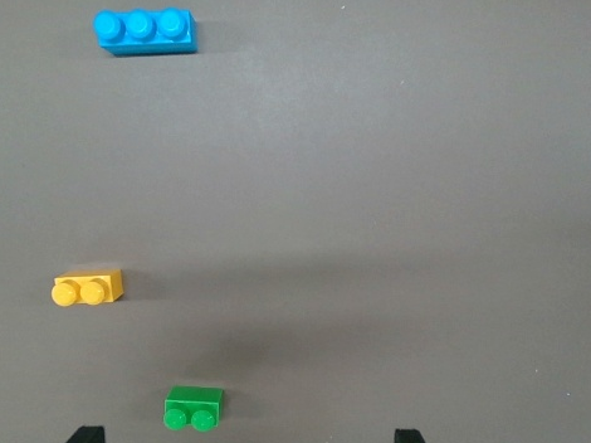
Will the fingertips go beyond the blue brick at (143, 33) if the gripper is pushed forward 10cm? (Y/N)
N
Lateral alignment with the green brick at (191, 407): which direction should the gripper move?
left
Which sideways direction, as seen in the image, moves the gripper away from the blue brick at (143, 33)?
right
